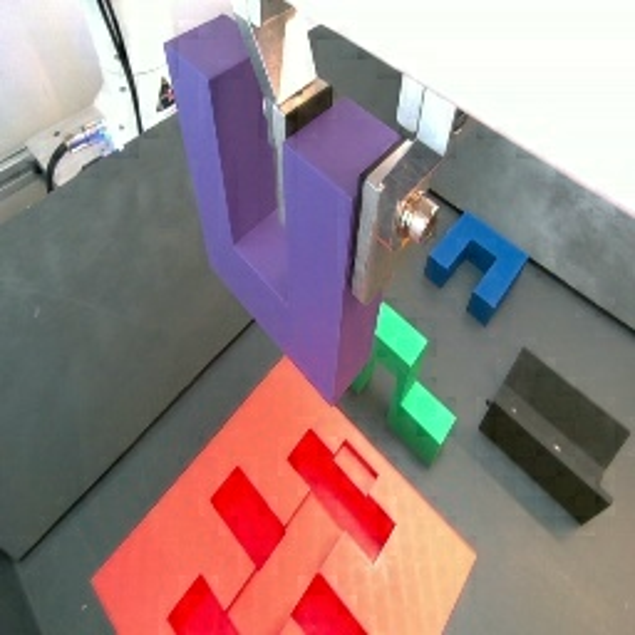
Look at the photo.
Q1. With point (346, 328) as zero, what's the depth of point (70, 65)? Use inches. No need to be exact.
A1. 22 inches

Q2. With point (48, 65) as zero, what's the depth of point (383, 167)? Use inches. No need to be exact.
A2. -23 inches

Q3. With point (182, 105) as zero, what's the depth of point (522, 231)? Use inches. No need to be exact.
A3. 15 inches

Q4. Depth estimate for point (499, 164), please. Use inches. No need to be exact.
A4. 22 inches

